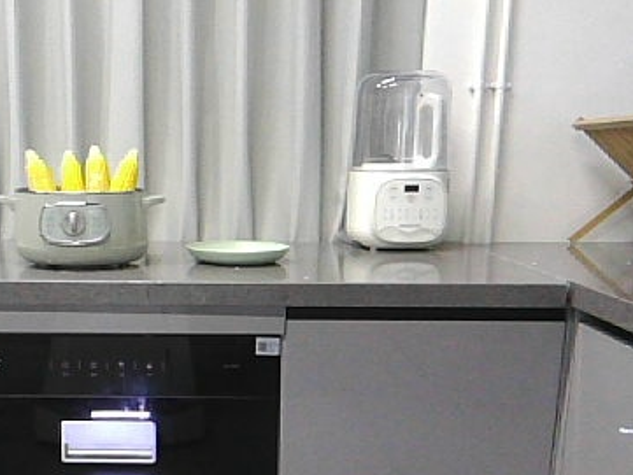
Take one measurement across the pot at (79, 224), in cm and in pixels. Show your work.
True size ≈ 12.6 cm
Endpoints: (79, 267), (80, 193)
Size in pixels = √((80 - 79)² + (267 - 193)²) = 74 px
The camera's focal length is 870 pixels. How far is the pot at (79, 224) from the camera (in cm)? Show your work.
Distance from the camera = focal length · true size / size in pixels = 870 · 12.6 / 74 = 148.1 cm
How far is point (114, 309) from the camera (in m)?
1.441
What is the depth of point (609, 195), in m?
2.007
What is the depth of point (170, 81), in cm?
195.7
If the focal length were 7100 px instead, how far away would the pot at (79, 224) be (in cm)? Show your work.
Distance from the camera = focal length · true size / size in pixels = 7100 · 12.6 / 74 = 1208.9 cm
